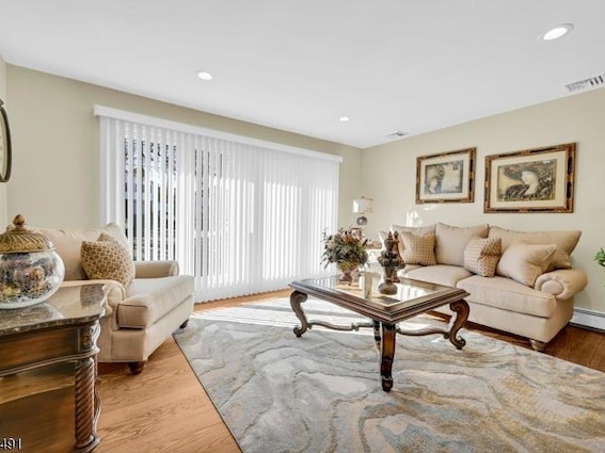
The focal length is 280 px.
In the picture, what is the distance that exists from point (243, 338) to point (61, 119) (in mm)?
2799

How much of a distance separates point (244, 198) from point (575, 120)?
12.9 ft

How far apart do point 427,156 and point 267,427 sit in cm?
414

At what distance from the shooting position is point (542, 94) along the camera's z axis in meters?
3.01

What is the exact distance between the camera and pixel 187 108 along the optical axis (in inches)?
139

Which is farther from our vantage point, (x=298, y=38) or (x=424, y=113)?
(x=424, y=113)

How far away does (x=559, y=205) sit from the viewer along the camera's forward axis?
313cm

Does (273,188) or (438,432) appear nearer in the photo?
(438,432)

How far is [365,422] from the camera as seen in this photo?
1524mm

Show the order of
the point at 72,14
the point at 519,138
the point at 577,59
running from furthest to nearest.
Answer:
1. the point at 519,138
2. the point at 577,59
3. the point at 72,14

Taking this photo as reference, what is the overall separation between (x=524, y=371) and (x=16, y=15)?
14.3 ft

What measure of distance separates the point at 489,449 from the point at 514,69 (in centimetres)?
291

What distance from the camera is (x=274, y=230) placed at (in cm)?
435

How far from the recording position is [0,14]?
1.96m

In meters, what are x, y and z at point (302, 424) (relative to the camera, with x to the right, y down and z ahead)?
(0.00, 1.06, 1.51)

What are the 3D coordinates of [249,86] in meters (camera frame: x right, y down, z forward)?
(-0.55, -1.44, 2.94)

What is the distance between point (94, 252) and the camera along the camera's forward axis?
2.16 metres

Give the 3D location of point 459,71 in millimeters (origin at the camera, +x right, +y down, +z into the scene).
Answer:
(1418, -1399, 2552)

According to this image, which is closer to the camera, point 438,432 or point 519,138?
point 438,432

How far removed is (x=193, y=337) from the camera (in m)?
2.58

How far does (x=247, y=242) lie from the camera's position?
4.05 metres

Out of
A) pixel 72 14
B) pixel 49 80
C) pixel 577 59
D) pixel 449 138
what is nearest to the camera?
pixel 72 14

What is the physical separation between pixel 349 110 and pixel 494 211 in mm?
2281
